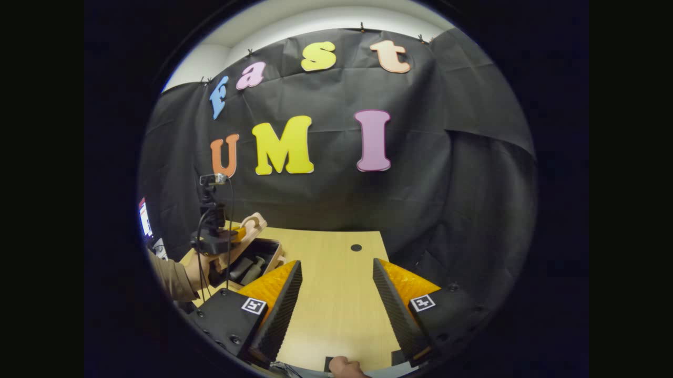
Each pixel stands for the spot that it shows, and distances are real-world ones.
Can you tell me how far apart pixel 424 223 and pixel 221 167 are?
1293mm

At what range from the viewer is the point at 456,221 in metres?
0.790

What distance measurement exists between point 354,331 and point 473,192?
2.820 ft

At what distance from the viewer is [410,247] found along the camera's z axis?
0.981 metres

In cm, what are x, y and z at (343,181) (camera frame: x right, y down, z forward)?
(4.1, -12.8, 81.4)

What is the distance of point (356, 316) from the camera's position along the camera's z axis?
461 millimetres

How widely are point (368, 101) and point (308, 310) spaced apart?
0.996 metres

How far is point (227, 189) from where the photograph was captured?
94.7 cm

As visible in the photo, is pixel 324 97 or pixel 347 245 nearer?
pixel 324 97

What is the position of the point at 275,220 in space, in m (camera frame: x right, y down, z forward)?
(-0.341, 0.103, 0.952)

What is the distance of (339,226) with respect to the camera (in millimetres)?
933

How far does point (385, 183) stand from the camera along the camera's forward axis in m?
0.816

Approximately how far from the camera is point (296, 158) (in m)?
0.789

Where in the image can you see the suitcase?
(251,251)

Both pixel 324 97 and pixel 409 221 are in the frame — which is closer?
pixel 324 97

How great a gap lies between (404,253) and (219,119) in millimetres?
1534

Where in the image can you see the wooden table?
(336, 294)

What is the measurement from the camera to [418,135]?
71.8cm
